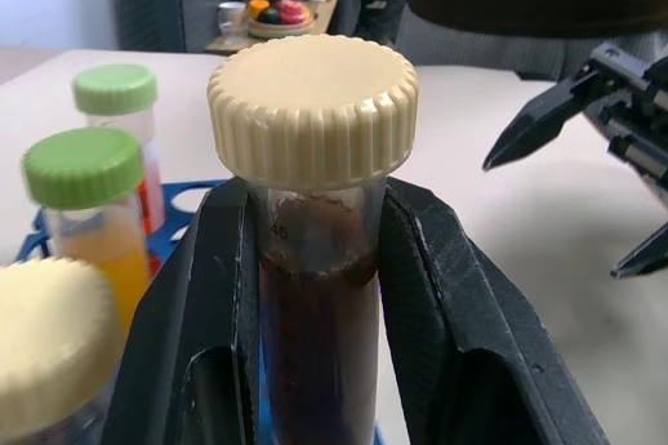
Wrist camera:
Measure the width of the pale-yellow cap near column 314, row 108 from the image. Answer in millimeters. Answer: Looks like 30 millimeters.
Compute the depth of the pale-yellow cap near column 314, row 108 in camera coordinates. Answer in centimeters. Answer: Roughly 6.8 centimeters from the viewpoint.
